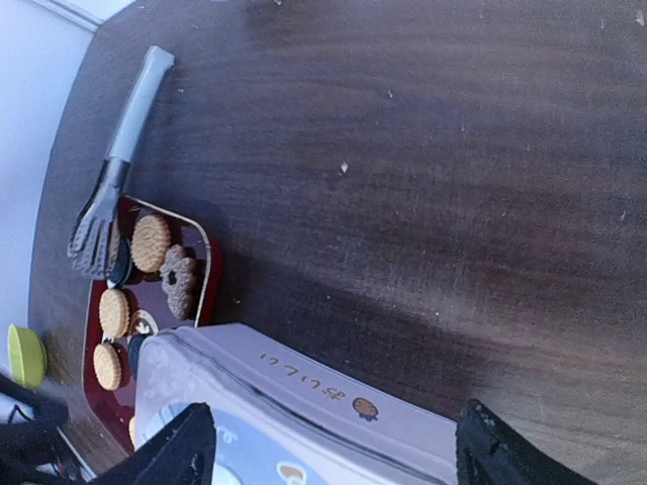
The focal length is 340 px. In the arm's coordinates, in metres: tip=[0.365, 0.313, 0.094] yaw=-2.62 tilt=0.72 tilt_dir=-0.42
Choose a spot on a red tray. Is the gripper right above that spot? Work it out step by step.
Red tray: pixel (113, 408)
Spot straight below the gripper: (410, 364)
Offset right in the image ≈ -0.299 m
Offset up in the image ≈ -0.087 m
Image right, in the arm's axes = (cos(yaw), sin(yaw)) = (cos(-2.62), sin(-2.62)) = (-0.867, -0.498)
Image up, in the arm's axes = (-sin(yaw), cos(yaw)) = (0.498, -0.867)
Move = offset right * image right + offset up * image up = -0.299 * (-0.867, -0.498) + (-0.087) * (0.498, -0.867) = (0.216, 0.224) m
New position = tip + move = (0.365, 0.313) + (0.216, 0.224) = (0.581, 0.537) m
Distance to move = sqrt(0.216^2 + 0.224^2) = 0.311 m
Lined up (within 0.02 m)? 0.311 >= 0.02, so no
